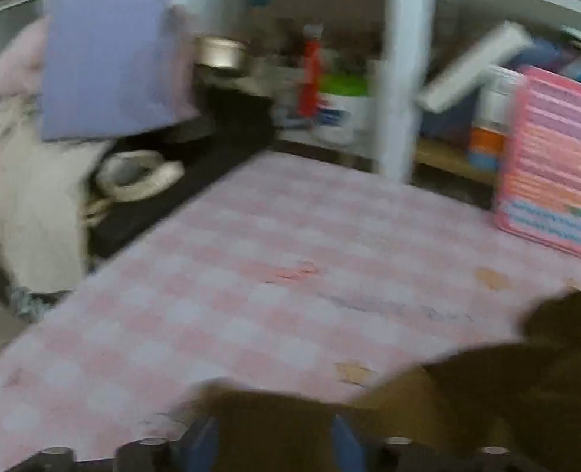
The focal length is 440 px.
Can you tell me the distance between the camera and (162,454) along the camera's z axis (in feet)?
0.292

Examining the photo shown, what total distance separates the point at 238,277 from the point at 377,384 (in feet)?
0.543

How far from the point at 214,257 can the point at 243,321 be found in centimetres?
9.5

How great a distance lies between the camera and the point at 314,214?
50.8cm

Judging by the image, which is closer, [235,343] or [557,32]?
[235,343]

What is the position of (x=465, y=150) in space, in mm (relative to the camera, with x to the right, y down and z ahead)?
(250, -130, 596)

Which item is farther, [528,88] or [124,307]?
[528,88]

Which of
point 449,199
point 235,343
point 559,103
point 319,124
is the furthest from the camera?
point 319,124

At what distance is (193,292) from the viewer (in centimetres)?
38.9

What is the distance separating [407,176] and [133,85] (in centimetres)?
37.3

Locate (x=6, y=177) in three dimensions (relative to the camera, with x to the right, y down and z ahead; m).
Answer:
(-0.366, -0.093, 0.489)

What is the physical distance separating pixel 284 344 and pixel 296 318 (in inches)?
1.25

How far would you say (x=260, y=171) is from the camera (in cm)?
60.0

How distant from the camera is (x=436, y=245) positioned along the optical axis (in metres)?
0.468

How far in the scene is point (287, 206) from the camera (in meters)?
0.520

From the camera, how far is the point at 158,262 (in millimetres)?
424

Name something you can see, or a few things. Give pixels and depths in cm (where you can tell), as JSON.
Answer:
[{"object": "pink checked tablecloth", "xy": [252, 298], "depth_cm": 38.4}, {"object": "lilac cloth", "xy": [111, 62], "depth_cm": 47.6}, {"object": "cream garment", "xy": [22, 197], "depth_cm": 47.2}, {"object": "brown corduroy garment", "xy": [571, 416]}]

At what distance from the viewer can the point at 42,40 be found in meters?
0.477
